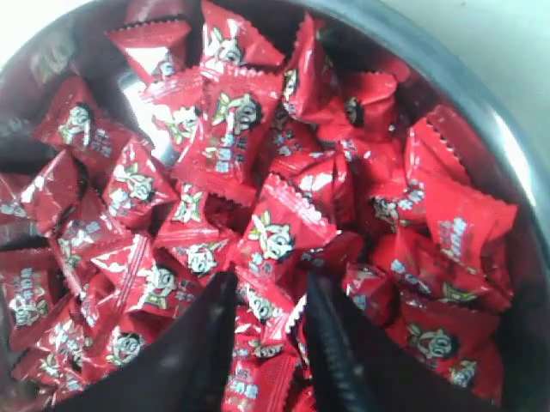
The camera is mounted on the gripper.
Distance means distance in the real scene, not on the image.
I want to know how far the spot at (521, 158) is from the spot at (37, 310).
Answer: 19.4 cm
I want to know how far the spot at (255, 176) is from the spot at (284, 42).
Answer: 4.4 cm
I want to know how far the spot at (485, 178) is from the spot at (308, 189).
Answer: 4.9 cm
Let me know the depth of the spot at (37, 310).
Answer: 18.8 cm
For this image, determine the depth of the spot at (284, 42).
Answer: 13.1 cm
Quick one: depth of the spot at (308, 189)?
Answer: 12.9 cm
